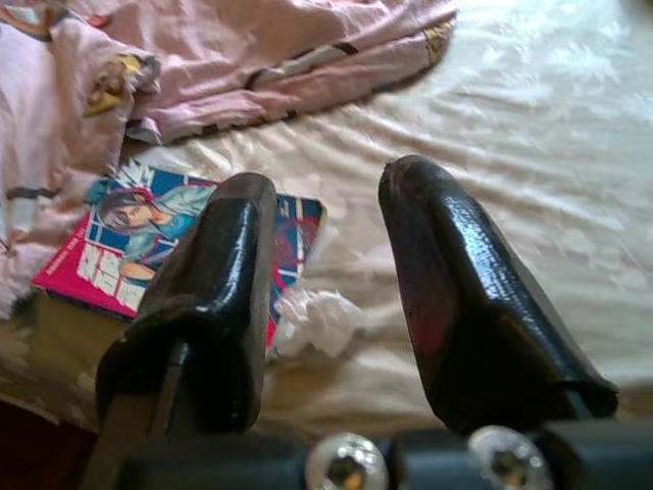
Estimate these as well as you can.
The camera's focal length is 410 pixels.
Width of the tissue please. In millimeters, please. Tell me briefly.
Probably around 63mm.
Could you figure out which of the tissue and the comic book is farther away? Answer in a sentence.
That would be the comic book.
